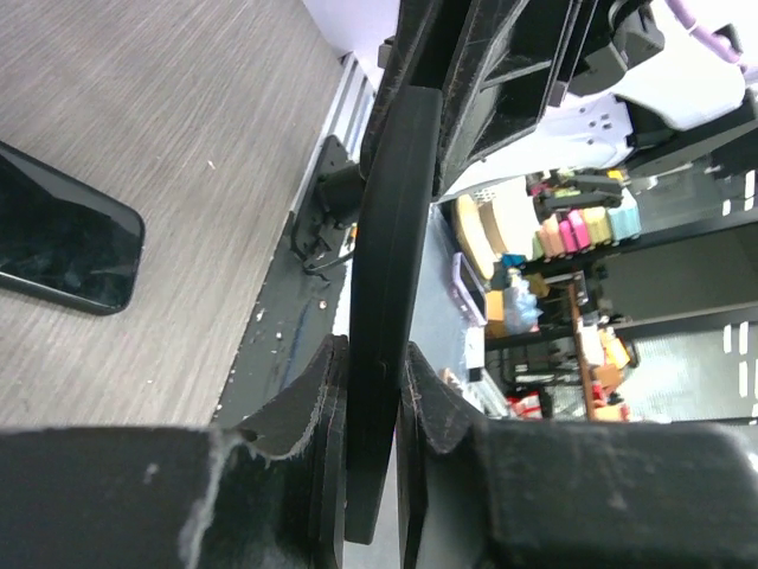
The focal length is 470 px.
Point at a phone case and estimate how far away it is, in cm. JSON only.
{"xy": [624, 216], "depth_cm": 442.1}
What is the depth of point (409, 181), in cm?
8.3
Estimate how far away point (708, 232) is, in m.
4.156
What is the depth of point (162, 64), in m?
0.377
